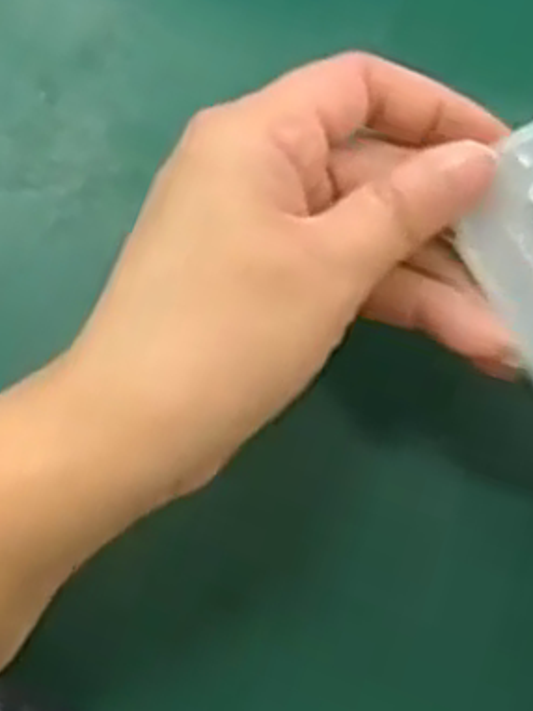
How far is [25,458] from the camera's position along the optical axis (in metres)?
0.258

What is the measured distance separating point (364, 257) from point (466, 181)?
3.5cm

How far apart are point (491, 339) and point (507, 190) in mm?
36

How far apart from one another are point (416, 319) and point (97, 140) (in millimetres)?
113

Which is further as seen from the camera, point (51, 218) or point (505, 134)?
point (51, 218)

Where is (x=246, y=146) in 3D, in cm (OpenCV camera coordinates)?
(-0.4, -4.6, 27.3)

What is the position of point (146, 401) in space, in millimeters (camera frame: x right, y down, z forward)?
(-25, 9, 259)

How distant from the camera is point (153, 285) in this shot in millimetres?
265

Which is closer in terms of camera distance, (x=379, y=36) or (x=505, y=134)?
(x=505, y=134)

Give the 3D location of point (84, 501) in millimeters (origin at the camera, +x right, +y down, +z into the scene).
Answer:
(-38, 30, 262)

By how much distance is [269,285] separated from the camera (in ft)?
0.862

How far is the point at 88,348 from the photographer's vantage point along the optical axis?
0.874 ft

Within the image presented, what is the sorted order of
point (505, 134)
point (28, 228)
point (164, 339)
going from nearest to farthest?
point (164, 339)
point (505, 134)
point (28, 228)

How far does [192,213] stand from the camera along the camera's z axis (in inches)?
10.54

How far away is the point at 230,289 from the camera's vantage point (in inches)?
10.30

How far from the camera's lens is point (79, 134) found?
35.5cm

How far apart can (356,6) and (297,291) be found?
0.137 meters

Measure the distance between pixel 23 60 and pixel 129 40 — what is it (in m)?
0.032

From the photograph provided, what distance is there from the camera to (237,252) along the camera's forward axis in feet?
0.866

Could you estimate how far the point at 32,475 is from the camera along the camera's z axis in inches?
10.16

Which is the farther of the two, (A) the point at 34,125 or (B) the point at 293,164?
(A) the point at 34,125

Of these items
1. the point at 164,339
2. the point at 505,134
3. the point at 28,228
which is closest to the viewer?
the point at 164,339

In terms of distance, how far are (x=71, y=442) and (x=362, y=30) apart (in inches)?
6.75
